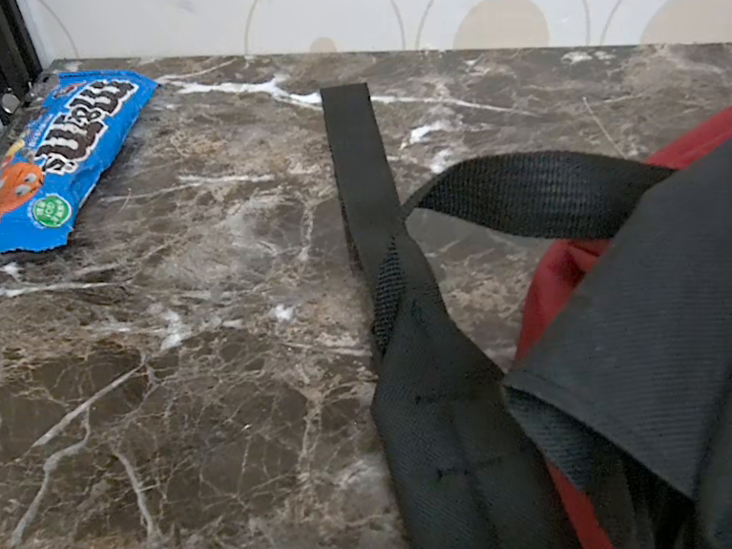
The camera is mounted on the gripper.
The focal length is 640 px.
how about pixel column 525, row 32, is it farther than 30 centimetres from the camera yes
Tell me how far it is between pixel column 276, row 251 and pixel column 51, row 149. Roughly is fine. 12 centimetres
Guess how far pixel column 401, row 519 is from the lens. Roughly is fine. 19 centimetres
